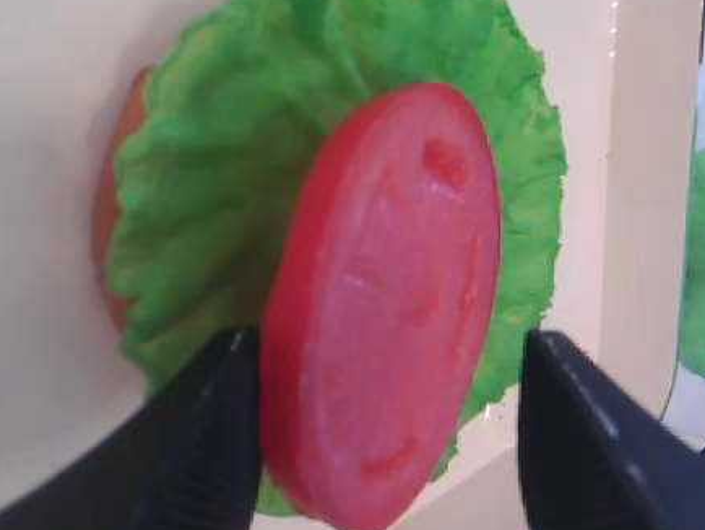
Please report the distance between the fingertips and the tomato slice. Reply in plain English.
About 0.9 centimetres straight-line.
